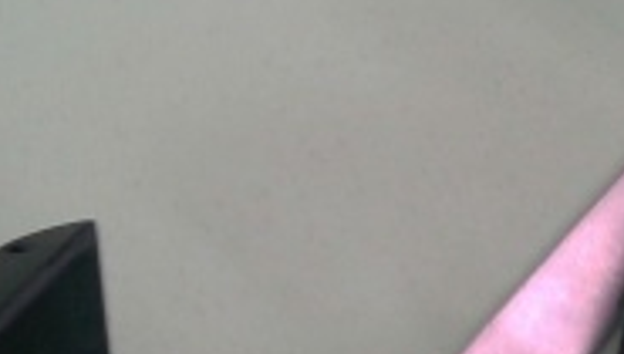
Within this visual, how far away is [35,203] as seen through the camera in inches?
7.14

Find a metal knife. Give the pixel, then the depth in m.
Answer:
(558, 315), 0.152 m

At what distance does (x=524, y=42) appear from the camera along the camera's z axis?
0.180m

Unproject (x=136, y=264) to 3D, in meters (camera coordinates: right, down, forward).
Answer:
(-0.041, 0.021, 0.172)

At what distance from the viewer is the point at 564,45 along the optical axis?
0.584ft

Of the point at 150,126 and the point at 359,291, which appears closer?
the point at 359,291

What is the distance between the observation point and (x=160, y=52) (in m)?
0.194

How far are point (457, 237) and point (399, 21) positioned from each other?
5.8cm

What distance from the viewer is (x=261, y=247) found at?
0.557 feet

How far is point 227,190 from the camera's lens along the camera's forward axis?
0.176 meters

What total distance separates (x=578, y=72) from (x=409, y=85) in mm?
41

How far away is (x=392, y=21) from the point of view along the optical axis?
0.614 feet

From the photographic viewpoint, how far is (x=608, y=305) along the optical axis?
15.1cm

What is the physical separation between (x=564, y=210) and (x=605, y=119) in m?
0.025

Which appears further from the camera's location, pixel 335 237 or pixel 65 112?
pixel 65 112

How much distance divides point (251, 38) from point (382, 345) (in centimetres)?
8.5

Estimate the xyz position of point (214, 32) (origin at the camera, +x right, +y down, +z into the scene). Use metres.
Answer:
(-0.025, -0.037, 0.194)
